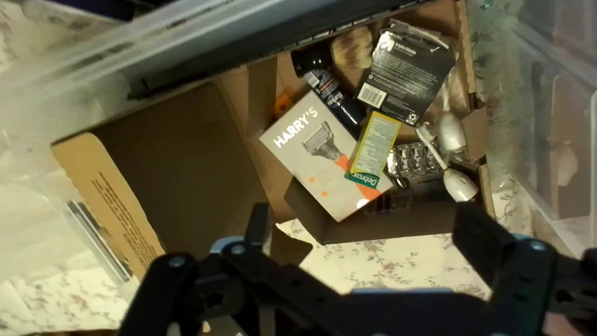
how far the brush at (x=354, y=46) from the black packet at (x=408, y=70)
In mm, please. 75 millimeters
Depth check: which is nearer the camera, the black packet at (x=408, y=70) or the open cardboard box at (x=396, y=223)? The black packet
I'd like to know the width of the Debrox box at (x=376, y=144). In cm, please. 5 centimeters
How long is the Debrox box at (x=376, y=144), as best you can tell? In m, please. 0.10 meters
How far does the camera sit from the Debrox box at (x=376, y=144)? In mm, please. 476 millimeters
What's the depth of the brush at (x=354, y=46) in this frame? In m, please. 0.43 meters
